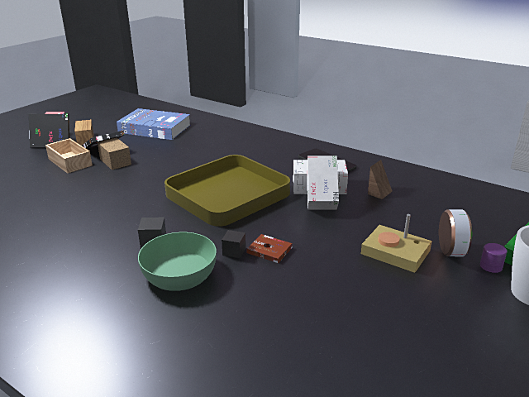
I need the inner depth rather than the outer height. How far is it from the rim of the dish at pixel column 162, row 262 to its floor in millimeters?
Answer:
37
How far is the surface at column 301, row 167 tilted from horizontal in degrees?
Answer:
0
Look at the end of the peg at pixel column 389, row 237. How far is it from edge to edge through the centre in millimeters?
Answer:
38
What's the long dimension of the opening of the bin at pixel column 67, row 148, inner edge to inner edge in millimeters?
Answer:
106
